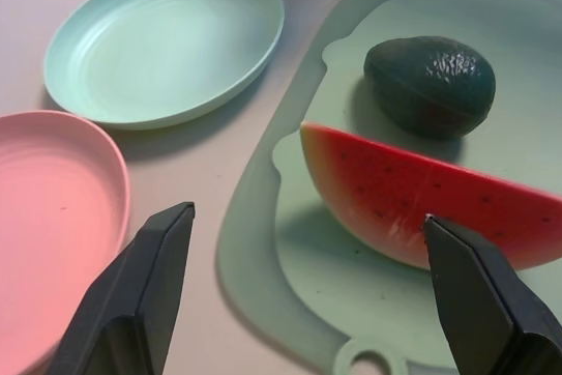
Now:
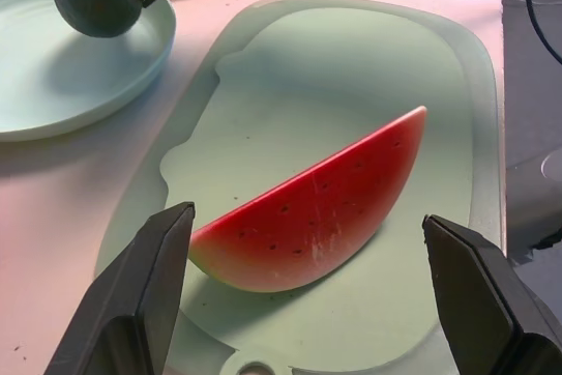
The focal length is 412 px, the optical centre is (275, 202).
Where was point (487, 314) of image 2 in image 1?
on the gripper
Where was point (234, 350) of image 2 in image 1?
[348, 338]
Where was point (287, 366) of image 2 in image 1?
[400, 357]
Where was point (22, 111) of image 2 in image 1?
[145, 101]
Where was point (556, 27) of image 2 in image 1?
out of view
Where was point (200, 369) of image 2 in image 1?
[316, 351]
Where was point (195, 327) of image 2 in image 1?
[310, 312]
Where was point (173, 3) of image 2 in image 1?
out of view
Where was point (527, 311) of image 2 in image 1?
on the gripper
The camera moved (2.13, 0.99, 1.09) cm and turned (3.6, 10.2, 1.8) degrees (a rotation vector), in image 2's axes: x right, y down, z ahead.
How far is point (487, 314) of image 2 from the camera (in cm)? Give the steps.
Same point in image 1: it moves with the camera, so can't triangulate
Depth ≈ 8.8 cm
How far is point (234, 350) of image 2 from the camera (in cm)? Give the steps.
Same point in image 1: (348, 338)
Lens distortion: small
Corrected for the turn = (348, 338) rotated by (-3.6, -10.2, -1.8) degrees = (279, 364)
Shift in x = 279 - 234 = 45 px
Pixels from centre = 279 - 275 = 4 px
Depth = (focal length × move right - pixels from centre × move ahead) / shift = (412 × 2.13 - 4 × 1.09) / 45 = (877.56 - 4.36) / 45 = 873.2 / 45 = 19.4 cm
